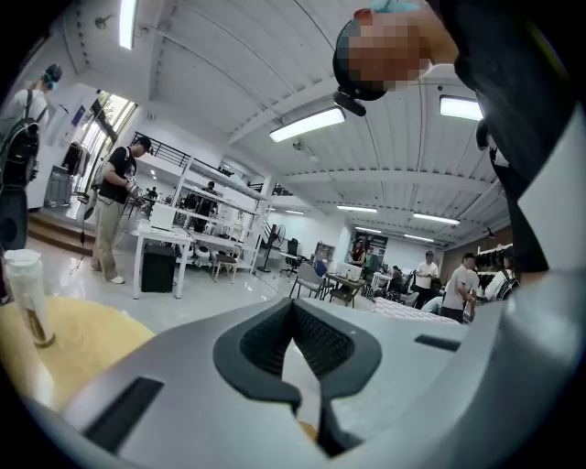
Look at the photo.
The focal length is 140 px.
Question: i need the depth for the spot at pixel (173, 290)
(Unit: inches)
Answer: Roughly 53.8 inches from the viewpoint.

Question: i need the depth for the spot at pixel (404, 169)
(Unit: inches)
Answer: Its depth is about 80.8 inches.

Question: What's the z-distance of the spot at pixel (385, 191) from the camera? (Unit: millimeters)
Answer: 3076 millimeters.

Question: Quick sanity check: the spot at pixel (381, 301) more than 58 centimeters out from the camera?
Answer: Yep.

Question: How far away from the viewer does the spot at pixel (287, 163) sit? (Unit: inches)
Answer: About 129.6 inches from the camera.

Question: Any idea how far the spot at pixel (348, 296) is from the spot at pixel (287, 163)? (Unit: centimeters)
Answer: About 336.3 centimeters, straight-line.

